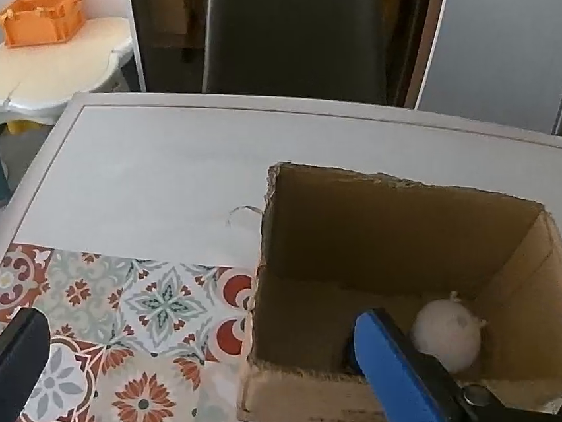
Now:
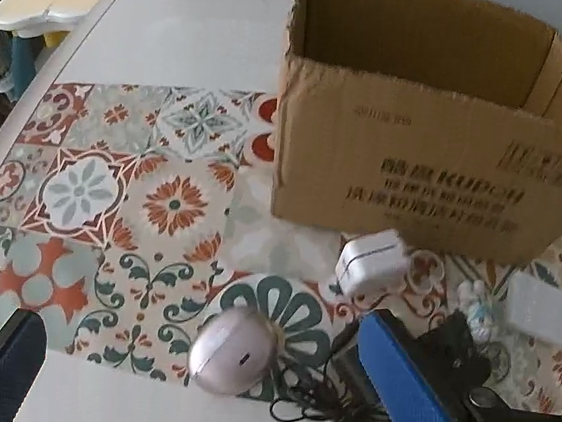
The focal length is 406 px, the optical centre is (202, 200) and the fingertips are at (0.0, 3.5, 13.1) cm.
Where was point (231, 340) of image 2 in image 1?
out of view
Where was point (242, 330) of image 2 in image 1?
out of view
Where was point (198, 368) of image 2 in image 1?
out of view
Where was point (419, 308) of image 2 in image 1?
out of view
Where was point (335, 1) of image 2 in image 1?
[305, 205]
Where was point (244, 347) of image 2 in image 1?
out of view
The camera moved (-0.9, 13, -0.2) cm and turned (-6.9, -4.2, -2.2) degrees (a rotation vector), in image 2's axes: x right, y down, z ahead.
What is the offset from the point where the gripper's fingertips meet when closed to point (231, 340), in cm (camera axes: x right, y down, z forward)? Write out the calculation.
In image 1: out of view, so can't triangulate
Depth ≈ 24.0 cm
Right of the camera ≈ 1.8 cm
Down from the camera ≈ 8.6 cm
Offset = (right, down, depth) - fingertips = (1.8, 8.6, 24.0) - (0.0, 3.5, 13.1) = (1.8, 5.1, 10.9) cm
Is that point where the fingertips would close? no
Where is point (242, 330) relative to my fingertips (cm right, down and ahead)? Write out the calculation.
In image 1: out of view, so can't triangulate
Depth ≈ 24.3 cm
Right of the camera ≈ 2.5 cm
Down from the camera ≈ 8.1 cm
Offset = (right, down, depth) - fingertips = (2.5, 8.1, 24.3) - (0.0, 3.5, 13.1) = (2.5, 4.6, 11.2) cm
Is that point where the fingertips would close? no
